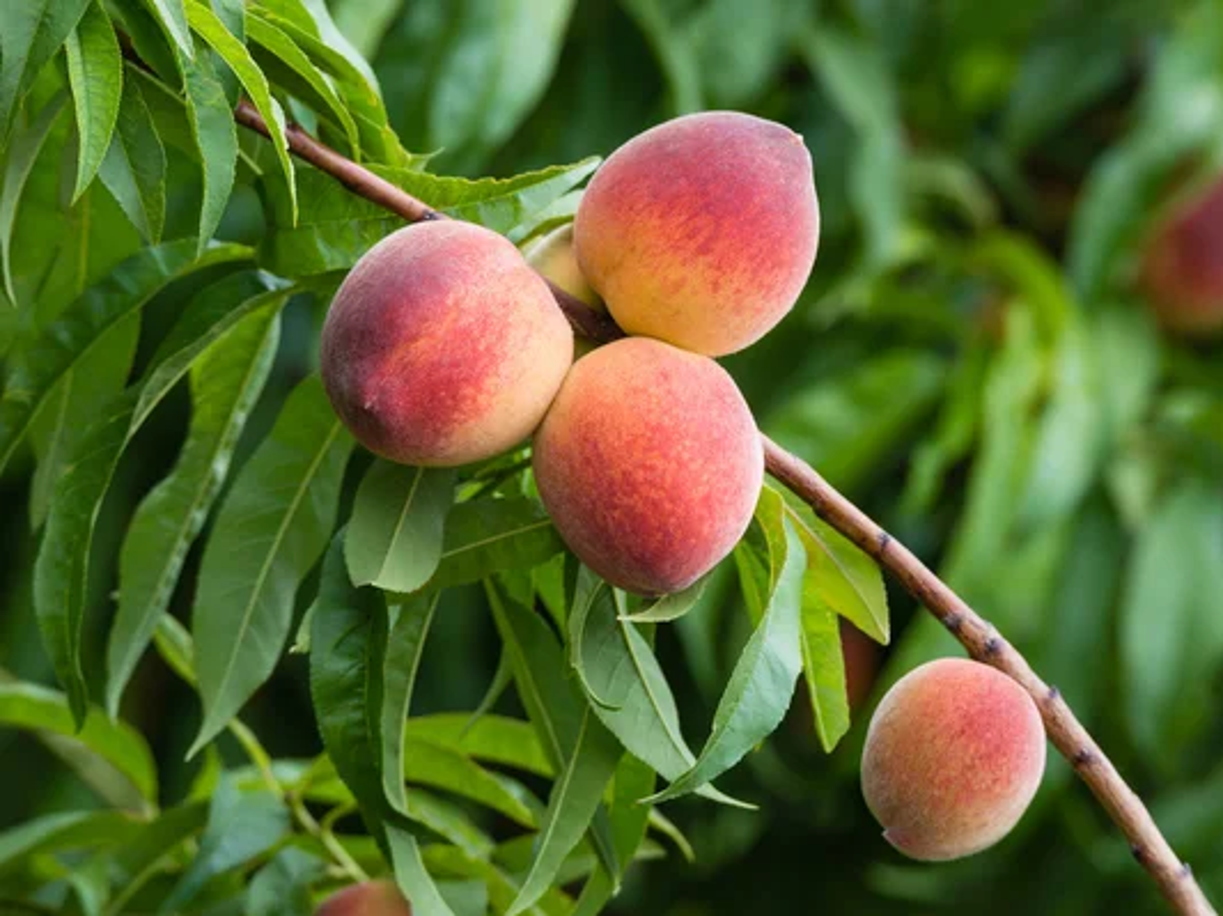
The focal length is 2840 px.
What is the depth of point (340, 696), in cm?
72.8
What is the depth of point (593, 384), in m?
0.68
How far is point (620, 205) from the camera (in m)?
0.69
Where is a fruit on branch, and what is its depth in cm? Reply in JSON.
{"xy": [650, 464], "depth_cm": 66.2}
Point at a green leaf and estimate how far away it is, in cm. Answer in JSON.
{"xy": [184, 487], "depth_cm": 79.1}
